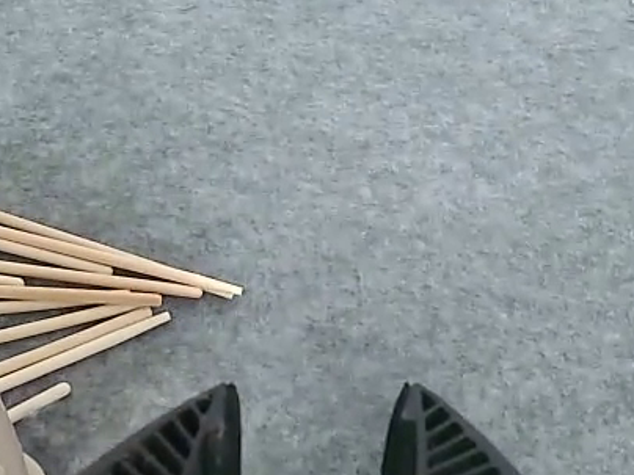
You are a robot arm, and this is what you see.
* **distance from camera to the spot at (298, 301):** 33.0 centimetres
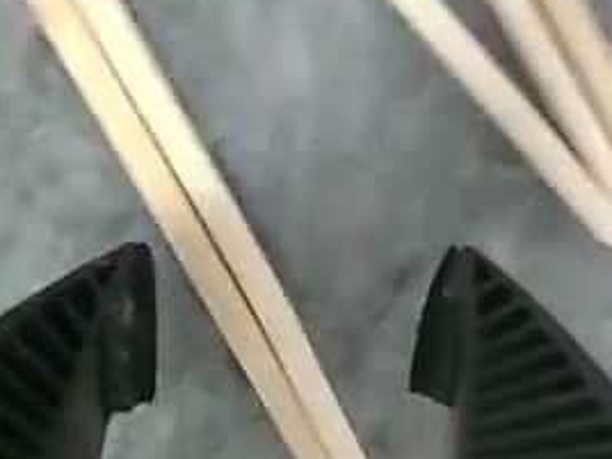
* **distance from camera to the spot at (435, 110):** 17.6 centimetres
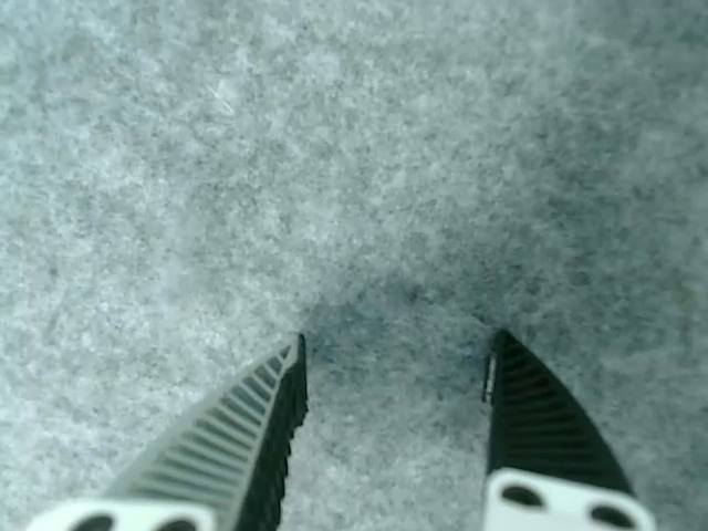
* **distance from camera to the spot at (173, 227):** 11.8 centimetres
